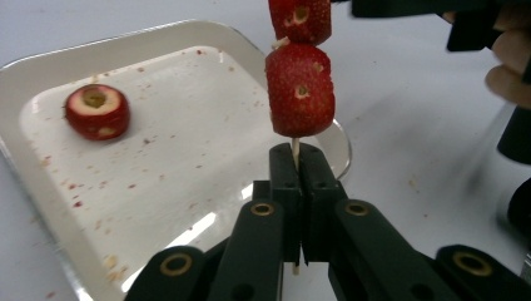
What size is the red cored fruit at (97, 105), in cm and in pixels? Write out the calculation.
Real size ~ 2.8 cm
Edges: (97, 84), (97, 139)
Apparent size = 139 - 84 = 55 px
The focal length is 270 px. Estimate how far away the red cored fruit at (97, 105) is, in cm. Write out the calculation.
Distance = focal length * real size / apparent size = 270 * 2.8 / 55 = 13.7 cm
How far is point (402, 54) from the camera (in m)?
0.288
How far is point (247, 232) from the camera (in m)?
0.062
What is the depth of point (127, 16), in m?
0.205
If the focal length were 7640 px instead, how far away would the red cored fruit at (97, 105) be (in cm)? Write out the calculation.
Distance = focal length * real size / apparent size = 7640 * 2.8 / 55 = 388.9 cm
